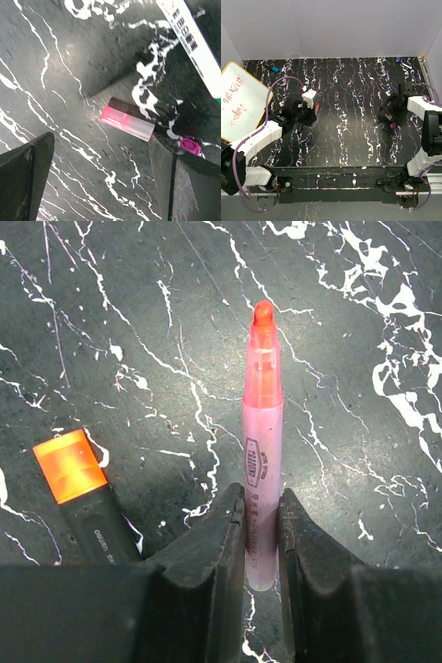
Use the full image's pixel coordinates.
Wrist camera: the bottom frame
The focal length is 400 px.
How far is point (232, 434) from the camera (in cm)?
23.8
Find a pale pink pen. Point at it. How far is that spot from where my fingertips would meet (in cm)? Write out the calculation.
Where the fingertips would meet: pixel (261, 493), depth ≈ 14.9 cm
Pale pink pen: pixel (263, 433), depth ≈ 10.7 cm
Ahead = object depth - fingertip depth = 10.7 - 14.9 = -4.2 cm
Right of the fingertips ≈ 0.1 cm
Down from the fingertips ≈ -2.1 cm
Distance = √(ahead² + right² + down²) = √((-4.2)² + 0.1² + (-2.1)²) = 4.7 cm
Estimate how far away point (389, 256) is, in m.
0.256
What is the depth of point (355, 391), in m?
0.252
